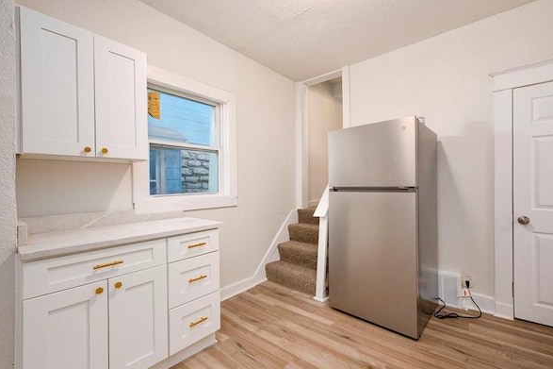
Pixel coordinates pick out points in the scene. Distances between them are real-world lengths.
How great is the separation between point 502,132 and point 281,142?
2.28m

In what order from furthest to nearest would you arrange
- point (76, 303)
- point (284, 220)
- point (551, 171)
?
point (284, 220), point (551, 171), point (76, 303)

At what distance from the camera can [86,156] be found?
152cm

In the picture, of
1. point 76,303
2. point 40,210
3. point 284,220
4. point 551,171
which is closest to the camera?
point 76,303

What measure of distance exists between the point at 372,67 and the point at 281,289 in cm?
277

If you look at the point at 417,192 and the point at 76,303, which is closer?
the point at 76,303

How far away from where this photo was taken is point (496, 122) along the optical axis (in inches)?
82.4

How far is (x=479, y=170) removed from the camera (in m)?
2.21

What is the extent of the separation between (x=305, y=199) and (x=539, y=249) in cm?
241

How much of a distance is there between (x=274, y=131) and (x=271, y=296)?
198cm

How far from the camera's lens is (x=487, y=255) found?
2.17 meters

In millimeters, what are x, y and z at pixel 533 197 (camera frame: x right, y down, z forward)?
(2117, 109, 1963)

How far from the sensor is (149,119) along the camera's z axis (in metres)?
2.16

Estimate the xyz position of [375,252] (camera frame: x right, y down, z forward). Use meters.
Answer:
(0.80, 0.55, 1.96)

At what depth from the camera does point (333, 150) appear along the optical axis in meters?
2.24

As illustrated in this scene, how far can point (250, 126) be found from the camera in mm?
2909

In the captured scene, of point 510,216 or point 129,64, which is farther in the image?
point 510,216

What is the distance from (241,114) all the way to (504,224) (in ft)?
8.93

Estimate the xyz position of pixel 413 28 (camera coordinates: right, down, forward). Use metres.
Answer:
(1.31, -1.48, 2.32)

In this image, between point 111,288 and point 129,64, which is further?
point 129,64

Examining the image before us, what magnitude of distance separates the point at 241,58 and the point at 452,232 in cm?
287

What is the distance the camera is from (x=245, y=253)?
2.82 metres

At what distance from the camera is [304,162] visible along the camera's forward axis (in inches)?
142
